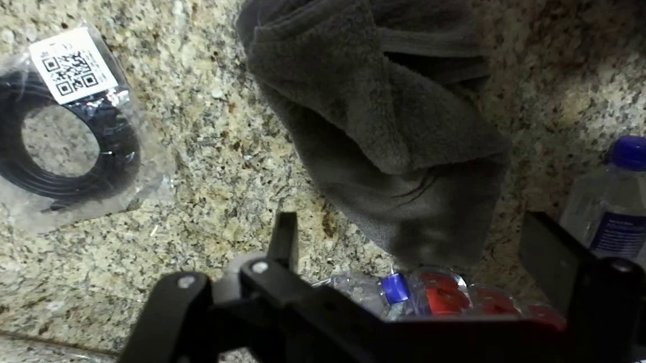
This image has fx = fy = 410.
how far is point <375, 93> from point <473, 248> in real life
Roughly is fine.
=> 10 inches.
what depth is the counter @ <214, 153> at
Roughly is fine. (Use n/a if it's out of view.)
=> 16 inches.
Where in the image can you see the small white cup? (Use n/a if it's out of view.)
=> n/a
